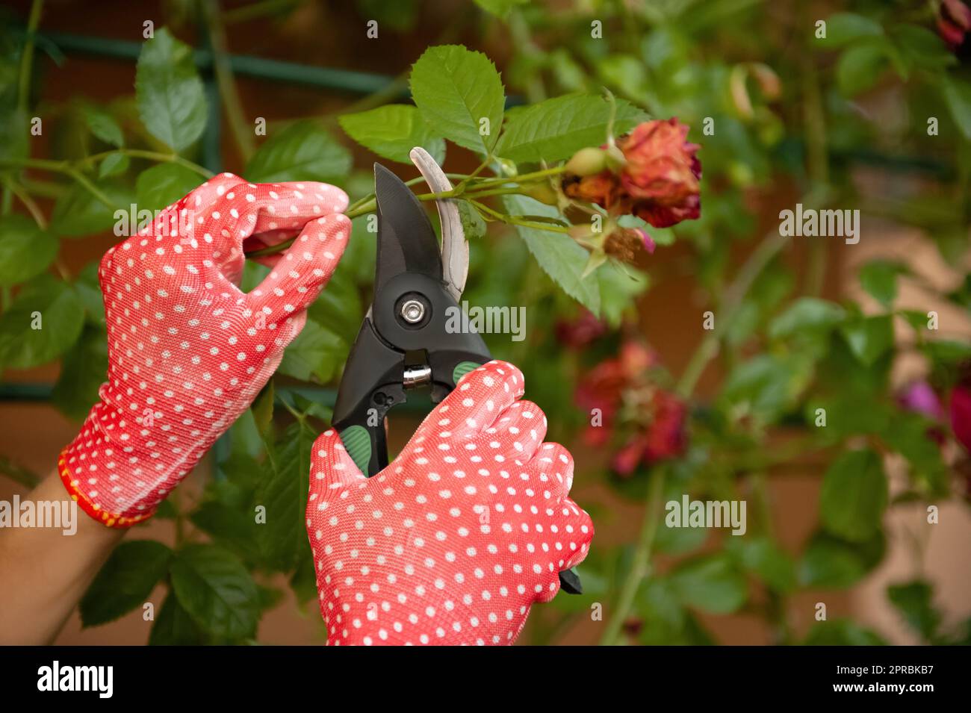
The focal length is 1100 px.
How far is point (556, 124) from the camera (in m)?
0.463
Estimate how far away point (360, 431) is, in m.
0.476
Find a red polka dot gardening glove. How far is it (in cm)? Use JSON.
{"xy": [195, 334], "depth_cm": 47.1}
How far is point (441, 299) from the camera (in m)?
0.474
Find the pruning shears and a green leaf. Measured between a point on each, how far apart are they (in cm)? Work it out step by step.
Pruning shears: at (411, 321), depth ≈ 47.1 cm
Green leaf: at (563, 127), depth ≈ 46.2 cm
Offset in the image plane ≈ 10.4 cm
Depth offset = 47.1 - 46.2 = 0.9 cm
Distance = √(offset in the image plane² + depth offset²) = √(10.4² + 0.9²) = 10.4 cm
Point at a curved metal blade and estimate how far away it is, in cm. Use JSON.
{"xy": [449, 224], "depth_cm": 48.2}
